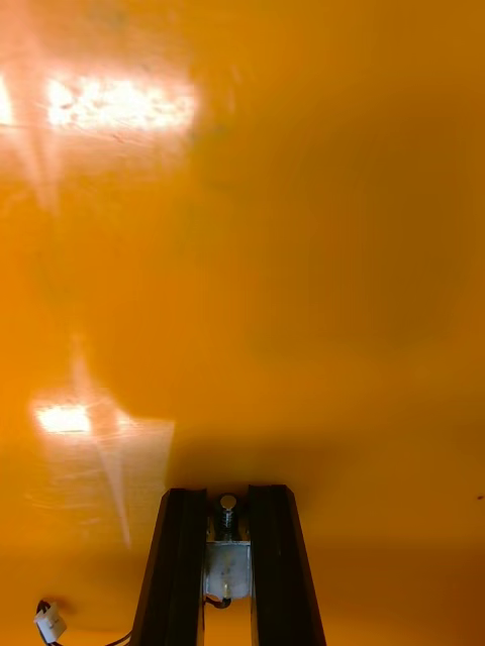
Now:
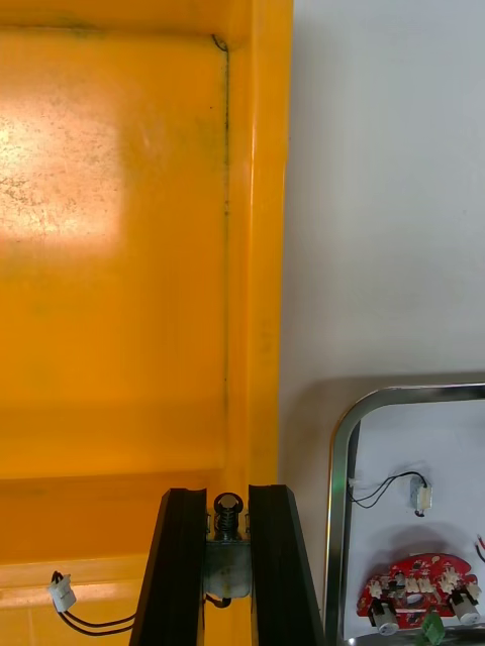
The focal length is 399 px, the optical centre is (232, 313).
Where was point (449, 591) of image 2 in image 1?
out of view
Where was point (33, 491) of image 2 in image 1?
out of view
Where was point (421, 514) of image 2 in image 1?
out of view
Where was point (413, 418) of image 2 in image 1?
out of view
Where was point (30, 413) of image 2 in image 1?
hidden
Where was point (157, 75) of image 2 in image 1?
out of view
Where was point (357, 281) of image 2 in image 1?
out of view
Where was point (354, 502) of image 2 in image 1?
out of view
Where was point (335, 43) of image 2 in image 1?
out of view
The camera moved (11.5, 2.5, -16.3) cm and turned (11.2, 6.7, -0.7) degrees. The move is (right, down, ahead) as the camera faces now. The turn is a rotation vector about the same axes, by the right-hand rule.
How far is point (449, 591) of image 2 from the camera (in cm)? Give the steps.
In image 1: out of view, so can't triangulate
Depth by eye ≈ 29.6 cm
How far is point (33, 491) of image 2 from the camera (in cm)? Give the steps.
In image 1: out of view, so can't triangulate
Depth by eye ≈ 25.7 cm
